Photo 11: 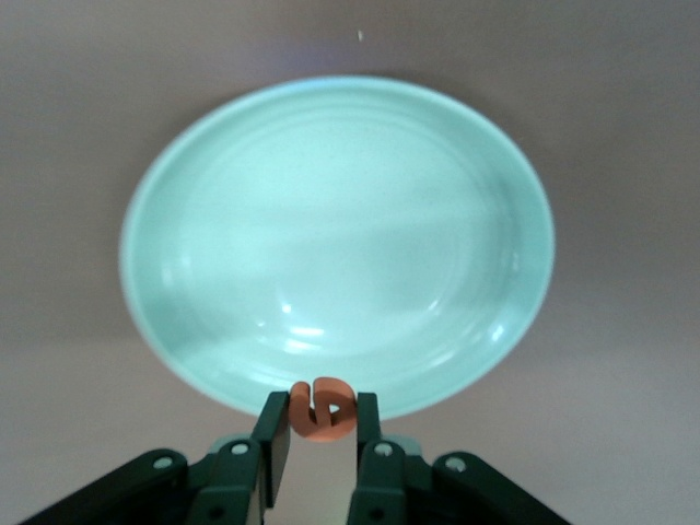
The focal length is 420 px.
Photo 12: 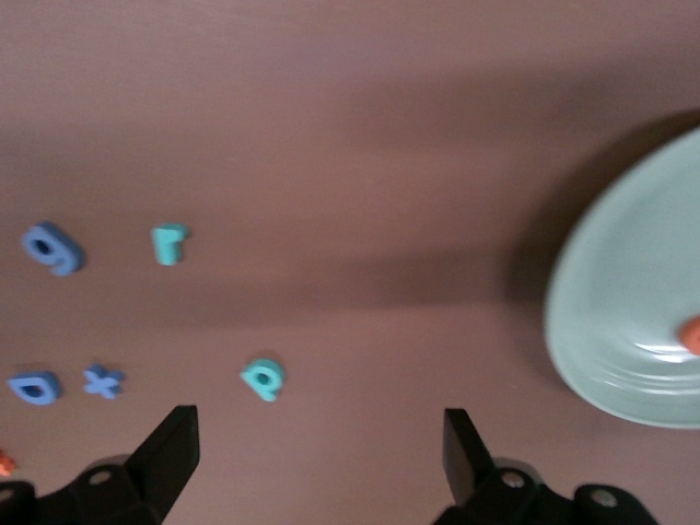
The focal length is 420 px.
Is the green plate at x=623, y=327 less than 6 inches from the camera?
No
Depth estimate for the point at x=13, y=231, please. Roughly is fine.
Measured from the camera, the point at x=13, y=231 is 11 inches away.
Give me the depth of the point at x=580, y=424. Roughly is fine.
The estimated depth of the point at x=580, y=424 from the camera is 12 inches.
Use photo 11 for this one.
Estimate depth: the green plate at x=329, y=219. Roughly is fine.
The range from the camera to the green plate at x=329, y=219 is 8 inches.
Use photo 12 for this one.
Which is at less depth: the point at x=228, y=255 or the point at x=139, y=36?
Of the point at x=139, y=36 and the point at x=228, y=255, the one nearer the lens is the point at x=139, y=36.
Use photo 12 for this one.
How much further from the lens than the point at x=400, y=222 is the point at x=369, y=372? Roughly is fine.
The distance from the camera to the point at x=369, y=372 exceeds that to the point at x=400, y=222 by 2 inches.
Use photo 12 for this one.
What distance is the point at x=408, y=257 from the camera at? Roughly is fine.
The point at x=408, y=257 has a depth from the camera of 10 inches.
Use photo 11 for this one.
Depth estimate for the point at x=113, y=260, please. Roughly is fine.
The camera is separated from the point at x=113, y=260 by 8 inches.
